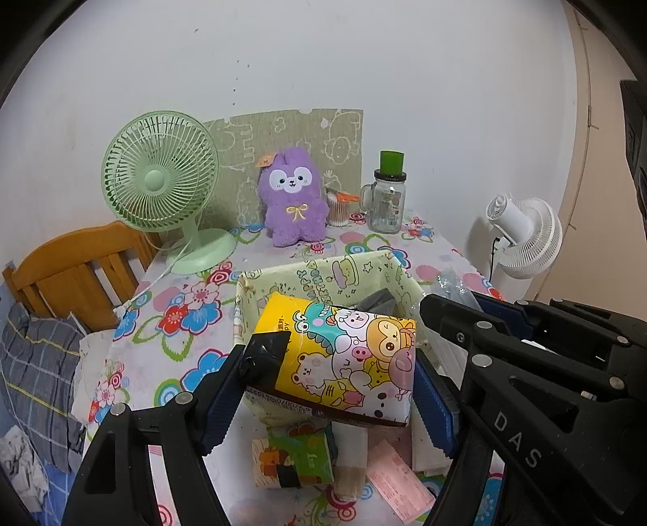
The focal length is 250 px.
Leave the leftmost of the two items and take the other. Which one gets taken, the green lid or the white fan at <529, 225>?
the white fan

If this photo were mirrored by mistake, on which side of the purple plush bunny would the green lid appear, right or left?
left

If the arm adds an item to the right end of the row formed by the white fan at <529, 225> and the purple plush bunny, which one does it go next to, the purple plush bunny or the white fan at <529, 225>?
the white fan

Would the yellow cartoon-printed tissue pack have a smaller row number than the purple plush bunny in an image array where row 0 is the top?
no

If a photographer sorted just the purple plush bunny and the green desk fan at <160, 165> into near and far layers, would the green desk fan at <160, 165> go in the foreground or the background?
the foreground

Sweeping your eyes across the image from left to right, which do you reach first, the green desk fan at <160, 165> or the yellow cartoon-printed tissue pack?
the green desk fan

